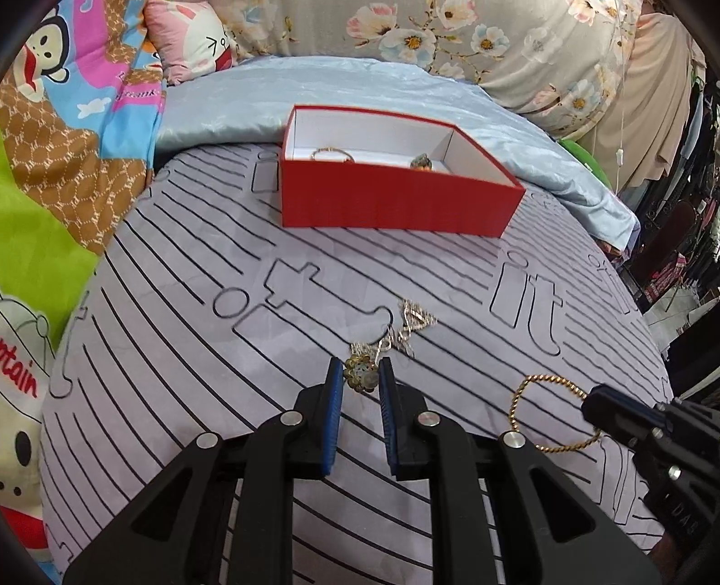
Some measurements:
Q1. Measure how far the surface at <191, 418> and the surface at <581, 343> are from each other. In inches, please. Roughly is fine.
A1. Looks like 13 in.

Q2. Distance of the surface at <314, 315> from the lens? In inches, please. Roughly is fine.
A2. About 7 in from the camera.

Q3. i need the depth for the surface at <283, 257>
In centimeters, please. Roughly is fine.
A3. 21 cm, roughly.

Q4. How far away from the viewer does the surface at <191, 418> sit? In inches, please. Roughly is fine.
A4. About 5 in.

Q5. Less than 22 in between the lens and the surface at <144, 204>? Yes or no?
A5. Yes

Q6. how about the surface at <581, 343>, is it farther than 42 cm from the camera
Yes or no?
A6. No

